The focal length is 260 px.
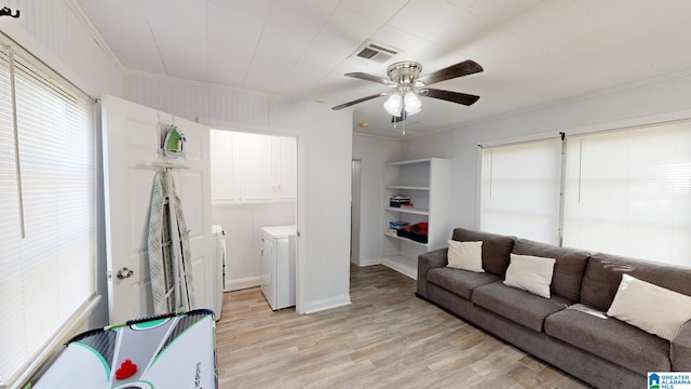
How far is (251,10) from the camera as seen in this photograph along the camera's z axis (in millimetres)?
1379

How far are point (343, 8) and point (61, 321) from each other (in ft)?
6.99

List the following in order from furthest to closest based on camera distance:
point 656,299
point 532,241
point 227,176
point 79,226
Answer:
point 227,176 → point 532,241 → point 656,299 → point 79,226

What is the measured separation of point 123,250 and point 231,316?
5.52 feet

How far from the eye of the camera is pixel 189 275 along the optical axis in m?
2.02

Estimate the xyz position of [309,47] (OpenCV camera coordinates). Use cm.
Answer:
(-25, -100, 174)

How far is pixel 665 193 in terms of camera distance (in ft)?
7.13

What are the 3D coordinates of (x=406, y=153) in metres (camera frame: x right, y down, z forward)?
(1.19, -0.79, 4.98)

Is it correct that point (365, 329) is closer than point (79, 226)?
No

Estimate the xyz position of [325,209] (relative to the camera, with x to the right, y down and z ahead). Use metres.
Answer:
(-0.24, 0.17, 3.05)

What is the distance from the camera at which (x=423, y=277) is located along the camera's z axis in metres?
3.36

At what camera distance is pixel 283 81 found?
2.34 meters

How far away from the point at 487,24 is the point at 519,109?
2037 millimetres

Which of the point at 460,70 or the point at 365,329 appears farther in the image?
the point at 365,329

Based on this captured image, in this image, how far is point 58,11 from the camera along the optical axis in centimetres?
124

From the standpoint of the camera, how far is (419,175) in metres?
4.54

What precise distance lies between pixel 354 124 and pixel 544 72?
93.1 inches

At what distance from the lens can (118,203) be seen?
154 centimetres

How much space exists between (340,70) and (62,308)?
224 cm

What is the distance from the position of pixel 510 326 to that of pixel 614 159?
190 cm

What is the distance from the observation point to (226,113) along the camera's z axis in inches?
99.1

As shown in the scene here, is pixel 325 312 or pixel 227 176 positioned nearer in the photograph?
pixel 325 312

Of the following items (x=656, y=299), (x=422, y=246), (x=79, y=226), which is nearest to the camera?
(x=79, y=226)
